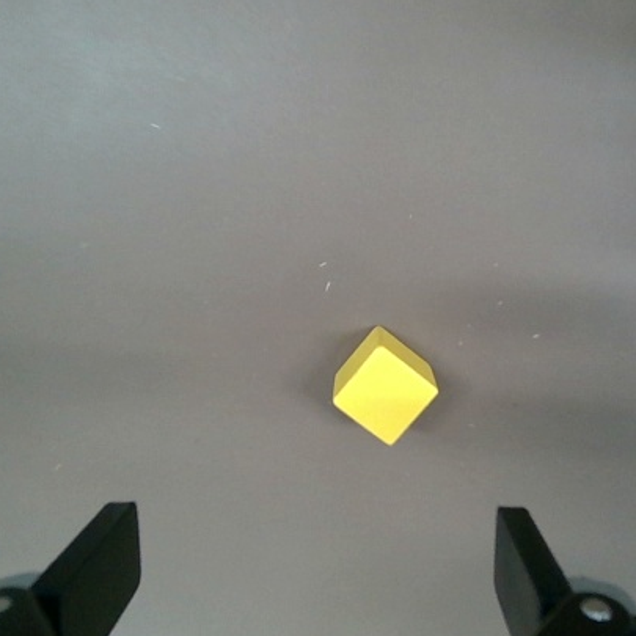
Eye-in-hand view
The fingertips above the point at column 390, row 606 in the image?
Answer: Yes.
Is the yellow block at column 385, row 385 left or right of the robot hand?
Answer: Confirmed: right.
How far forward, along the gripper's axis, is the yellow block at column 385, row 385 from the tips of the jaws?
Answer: Roughly 0.219 meters ahead of the tips.
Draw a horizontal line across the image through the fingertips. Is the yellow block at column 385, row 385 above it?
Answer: Yes.
